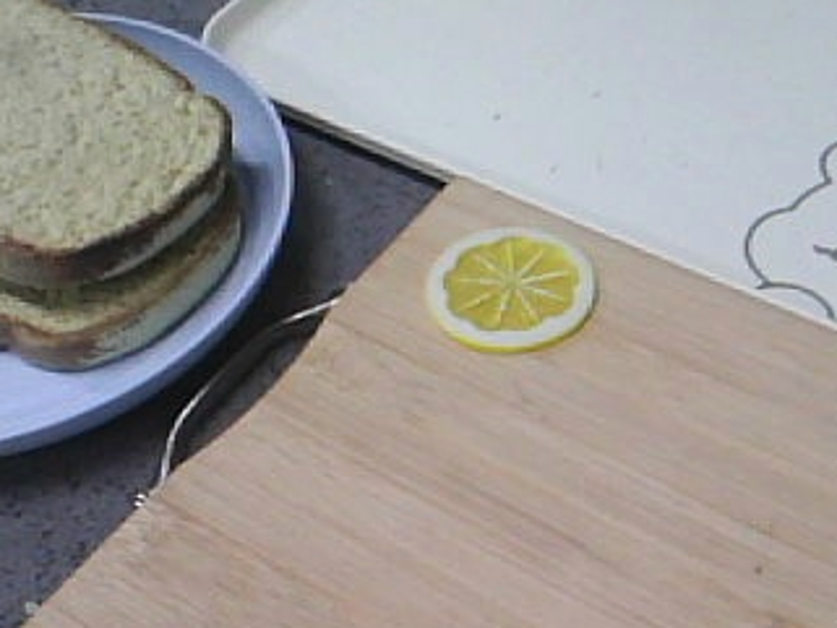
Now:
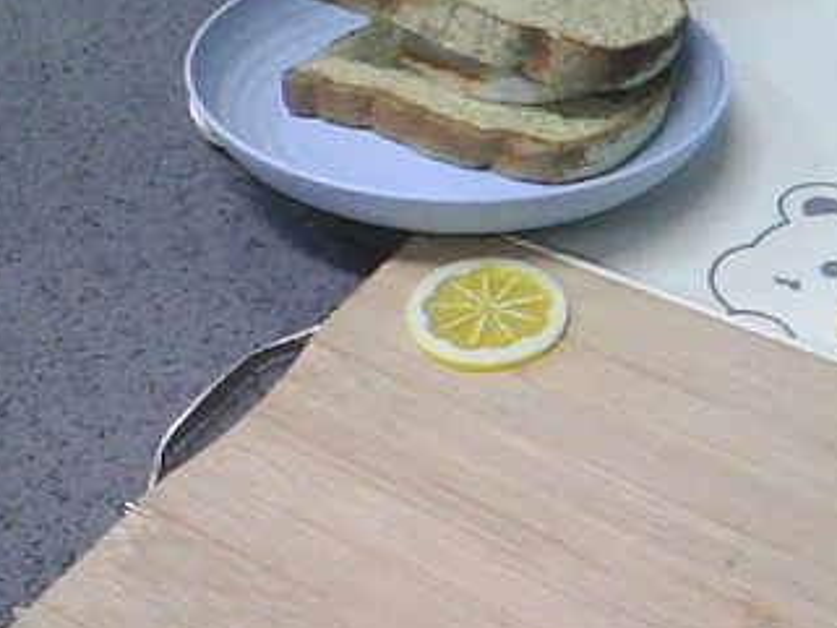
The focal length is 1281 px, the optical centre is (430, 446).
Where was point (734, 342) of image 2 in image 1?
[767, 323]
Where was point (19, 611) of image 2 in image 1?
[30, 607]
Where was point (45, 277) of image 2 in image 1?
hidden
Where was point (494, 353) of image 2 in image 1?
[516, 335]
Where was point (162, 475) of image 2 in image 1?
[175, 464]
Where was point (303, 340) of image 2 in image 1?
[319, 316]
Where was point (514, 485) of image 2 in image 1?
[535, 481]
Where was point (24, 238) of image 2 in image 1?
hidden
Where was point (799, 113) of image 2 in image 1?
out of view
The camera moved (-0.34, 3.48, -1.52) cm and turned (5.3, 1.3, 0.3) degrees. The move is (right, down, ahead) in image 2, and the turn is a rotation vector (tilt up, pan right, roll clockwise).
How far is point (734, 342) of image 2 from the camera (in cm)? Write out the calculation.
In image 1: (767, 323)
Lens distortion: small
Corrected for the turn = (767, 323) rotated by (-5.3, -1.3, -0.3) degrees = (734, 441)
Shift in y = 441 - 342 = 99 px
Pixels from centre = 441 - 446 = -5 px
Depth = (focal length * move down - pixels from centre * move ahead) / shift = (1281 * 3.48 - (-5) * (-1.52)) / 99 = (4457.88 - 7.6) / 99 = 4450.28 / 99 = 45.0 cm
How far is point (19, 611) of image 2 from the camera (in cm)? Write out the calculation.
In image 1: (30, 607)
Lens distortion: small
Corrected for the turn = (30, 607) rotated by (-5.3, -1.3, -0.3) degrees = (-8, 733)
Shift in y = 733 - 611 = 122 px
Pixels from centre = 733 - 446 = 287 px
Depth = (focal length * move down - pixels from centre * move ahead) / shift = (1281 * 3.48 - 287 * (-1.52)) / 122 = (4457.88 - (-436.24)) / 122 = 4894.12 / 122 = 40.1 cm
